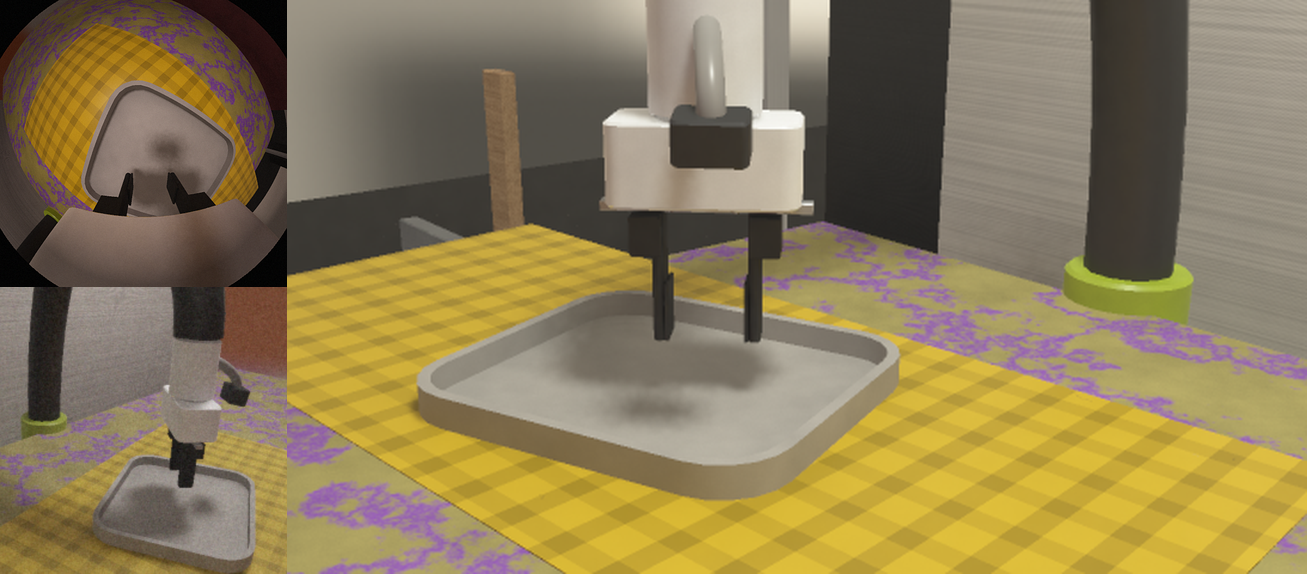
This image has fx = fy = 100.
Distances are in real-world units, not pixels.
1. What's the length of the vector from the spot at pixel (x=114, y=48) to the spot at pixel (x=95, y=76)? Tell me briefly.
6.5 cm
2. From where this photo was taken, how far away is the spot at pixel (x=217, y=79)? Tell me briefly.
It's roughly 13.0 cm from the lens.
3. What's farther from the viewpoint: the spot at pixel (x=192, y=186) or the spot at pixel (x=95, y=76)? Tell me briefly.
That would be the spot at pixel (x=192, y=186).
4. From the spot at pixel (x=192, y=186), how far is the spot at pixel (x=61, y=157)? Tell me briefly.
Approximately 24.3 cm.
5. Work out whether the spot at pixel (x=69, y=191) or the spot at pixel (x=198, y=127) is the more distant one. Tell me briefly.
I'd go with the spot at pixel (x=69, y=191).
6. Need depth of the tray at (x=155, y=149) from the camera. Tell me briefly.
Roughly 14.5 cm.
